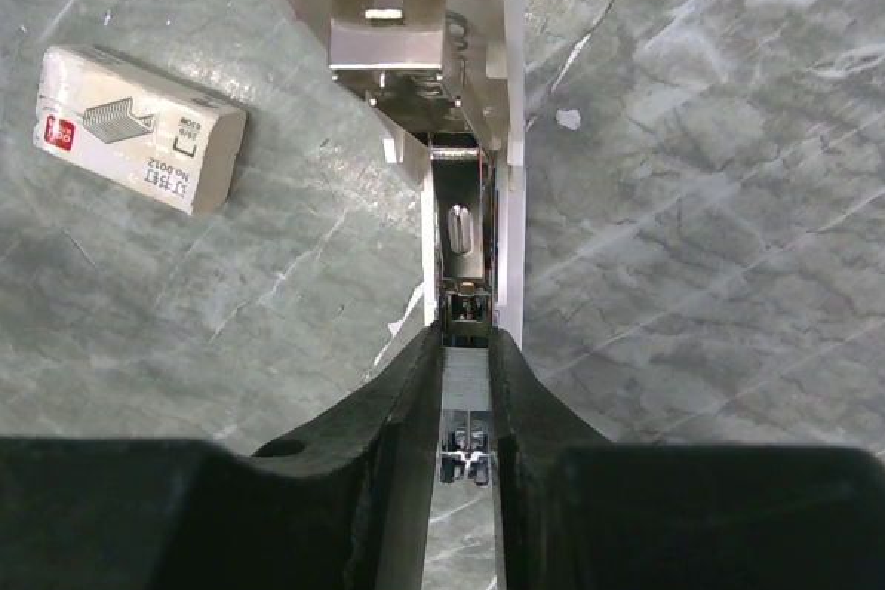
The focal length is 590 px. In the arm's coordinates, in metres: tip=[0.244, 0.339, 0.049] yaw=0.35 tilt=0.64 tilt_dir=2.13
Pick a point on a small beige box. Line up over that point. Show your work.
Small beige box: pixel (159, 137)
Where the gripper would land: (466, 341)
Offset right in the picture: about -0.092 m
Offset up in the picture: about 0.052 m
Picture right, in the arm's axes = (cos(yaw), sin(yaw)) = (cos(0.35), sin(0.35)) = (0.939, 0.343)
Picture up, in the arm's axes = (-sin(yaw), cos(yaw)) = (-0.343, 0.939)
Move = offset right * picture right + offset up * picture up = -0.092 * (0.939, 0.343) + 0.052 * (-0.343, 0.939) = (-0.104, 0.017) m
Goal = tip + move = (0.244, 0.339) + (-0.104, 0.017) = (0.140, 0.356) m
Length of the move = sqrt((-0.104)^2 + 0.017^2) = 0.105 m
Lined up already (within 0.02 m)? 0.105 >= 0.02, so no
